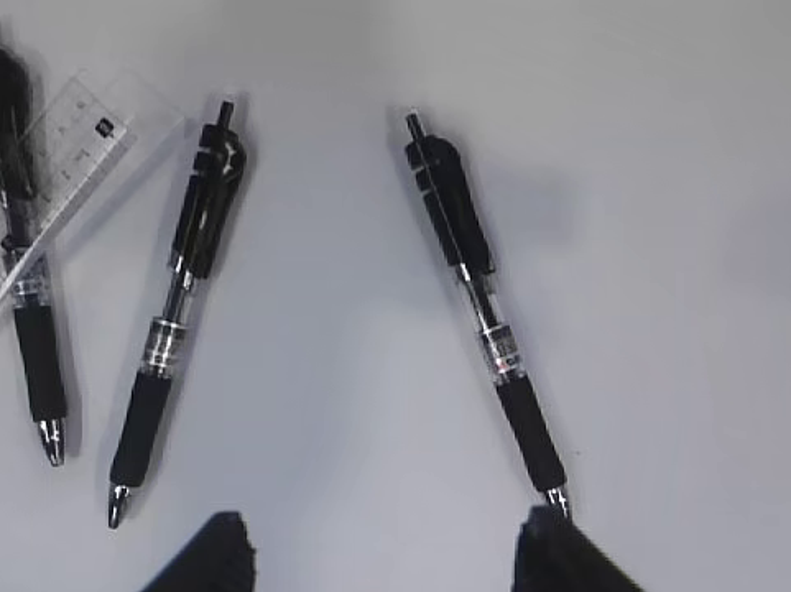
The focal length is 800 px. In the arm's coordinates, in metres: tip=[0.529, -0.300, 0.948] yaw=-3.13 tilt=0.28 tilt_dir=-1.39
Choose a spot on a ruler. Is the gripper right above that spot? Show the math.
Ruler: pixel (79, 138)
Spot straight below the gripper: (391, 370)
Gap right in the picture ≈ -0.101 m
Gap up in the picture ≈ 0.076 m
Picture right, in the arm's axes = (cos(yaw), sin(yaw)) = (cos(-3.13), sin(-3.13)) = (-1.000, -0.012)
Picture up, in the arm's axes = (-sin(yaw), cos(yaw)) = (0.012, -1.000)
Move = gap right · picture right + gap up · picture up = -0.101 · (-1.000, -0.012) + 0.076 · (0.012, -1.000) = (0.102, -0.075) m
New position = tip + move = (0.529, -0.300) + (0.102, -0.075) = (0.631, -0.375) m
Distance to move = √(0.102² + (-0.075)²) = 0.127 m
Lined up (within 0.02 m)? 0.127 ≥ 0.02, so no
